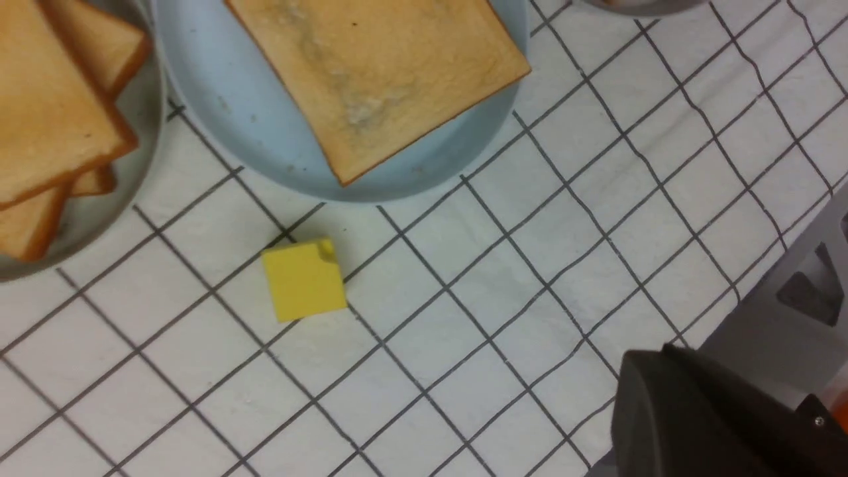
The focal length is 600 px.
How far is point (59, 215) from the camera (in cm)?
27.6
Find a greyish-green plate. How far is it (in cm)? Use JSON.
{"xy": [108, 207], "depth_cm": 29.9}
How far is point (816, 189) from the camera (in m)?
0.396
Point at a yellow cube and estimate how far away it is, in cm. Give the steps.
Pixel: (304, 279)
Edges: (296, 243), (312, 315)
Size in the image = sqrt((312 - 296)**2 + (315 - 243)**2) = 74 px
Physical size ~ 3.6 cm
Depth = focal length * physical size / size in the image = 600 * 3.6 / 74 = 29.2 cm
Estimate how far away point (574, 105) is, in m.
0.356
